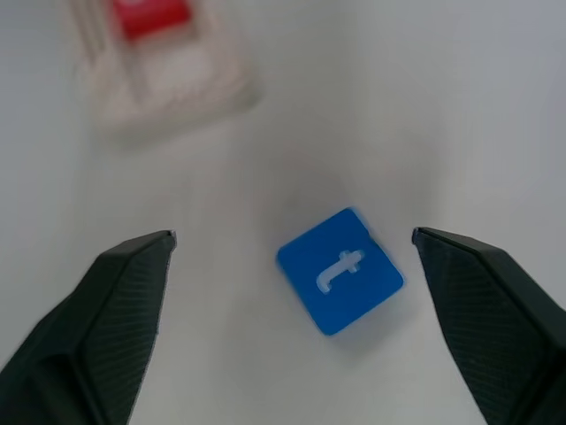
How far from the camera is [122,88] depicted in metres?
0.155

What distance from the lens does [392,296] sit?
0.119 m

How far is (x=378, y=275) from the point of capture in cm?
11.6

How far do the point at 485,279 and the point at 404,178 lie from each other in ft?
0.245

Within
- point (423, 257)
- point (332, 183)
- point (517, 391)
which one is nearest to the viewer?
point (517, 391)

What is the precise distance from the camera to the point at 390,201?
0.135m

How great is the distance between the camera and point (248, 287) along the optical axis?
12.2 centimetres

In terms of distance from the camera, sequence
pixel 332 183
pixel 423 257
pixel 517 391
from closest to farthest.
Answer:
pixel 517 391 → pixel 423 257 → pixel 332 183

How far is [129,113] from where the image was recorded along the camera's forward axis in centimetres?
15.3

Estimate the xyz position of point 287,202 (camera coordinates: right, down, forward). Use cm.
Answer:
(0.4, -0.4, 13.6)

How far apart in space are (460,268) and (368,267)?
0.040 m

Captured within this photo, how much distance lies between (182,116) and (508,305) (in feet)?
0.445

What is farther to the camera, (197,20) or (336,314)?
(197,20)

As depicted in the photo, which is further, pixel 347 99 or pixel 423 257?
pixel 347 99

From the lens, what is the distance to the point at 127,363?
69mm

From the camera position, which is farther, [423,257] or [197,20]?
[197,20]

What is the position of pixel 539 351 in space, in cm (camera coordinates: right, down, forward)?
(4.4, 2.3, 5.7)

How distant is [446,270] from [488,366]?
0.079ft

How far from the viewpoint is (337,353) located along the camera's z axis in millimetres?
113

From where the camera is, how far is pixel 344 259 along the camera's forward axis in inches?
4.67

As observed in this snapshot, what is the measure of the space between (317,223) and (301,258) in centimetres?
1.7

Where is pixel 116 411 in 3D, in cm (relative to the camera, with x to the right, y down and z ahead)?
(-3.1, 3.8, 6.7)
